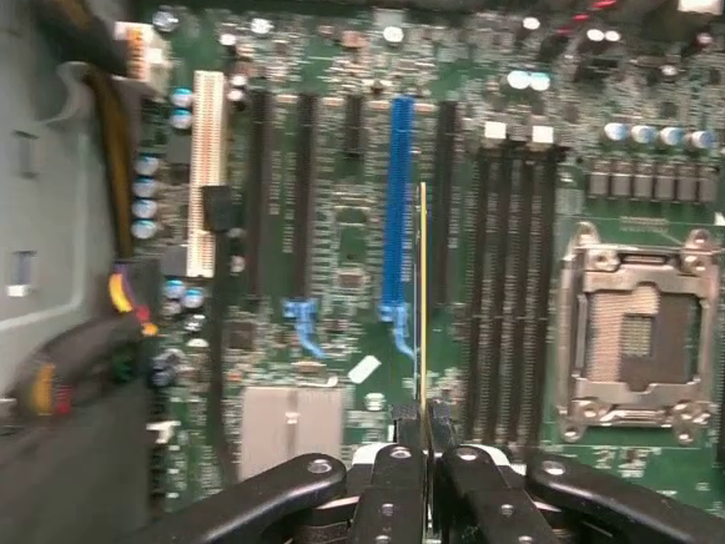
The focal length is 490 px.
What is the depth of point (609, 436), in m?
0.232
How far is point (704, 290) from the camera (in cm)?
22.6
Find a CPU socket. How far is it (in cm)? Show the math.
Pixel: (637, 306)
Edge pixels: (632, 425), (641, 247)
Span in the image = sqrt((641 - 632)^2 + (425 - 247)^2) = 178 px
Physical span: about 8.3 cm
Distance = focal length * physical span / span in the image = 490 * 8.3 / 178 = 22.8 cm
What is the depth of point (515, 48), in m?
0.223
